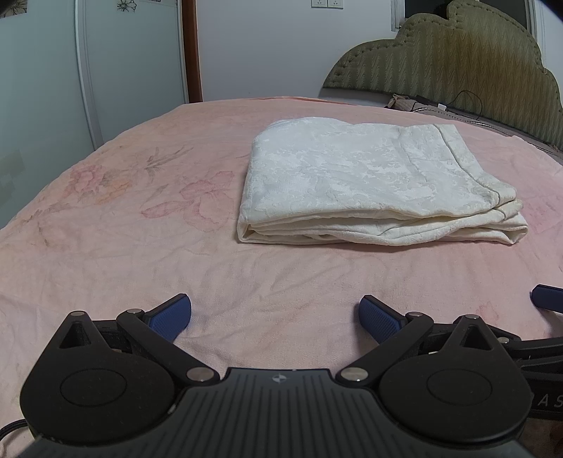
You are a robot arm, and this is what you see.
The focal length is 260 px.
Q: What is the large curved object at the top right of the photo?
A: a padded headboard
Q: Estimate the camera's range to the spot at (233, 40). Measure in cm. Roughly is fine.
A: 118 centimetres
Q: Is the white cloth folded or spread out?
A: The white cloth is folded.
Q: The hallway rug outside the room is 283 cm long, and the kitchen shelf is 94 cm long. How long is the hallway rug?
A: The hallway rug is 283 cm long.
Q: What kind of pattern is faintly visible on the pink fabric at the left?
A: floral
